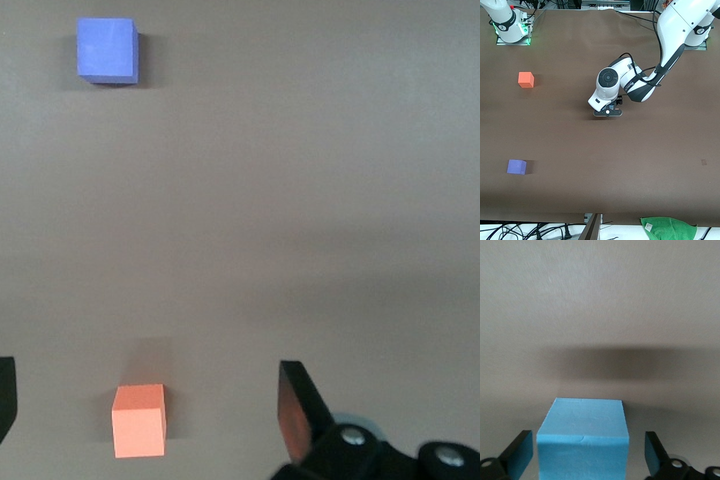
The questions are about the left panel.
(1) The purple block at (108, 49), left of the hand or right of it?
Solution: Left
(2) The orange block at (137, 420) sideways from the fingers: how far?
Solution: Left by 1.5 inches
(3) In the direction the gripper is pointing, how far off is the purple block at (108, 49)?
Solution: 13.2 inches
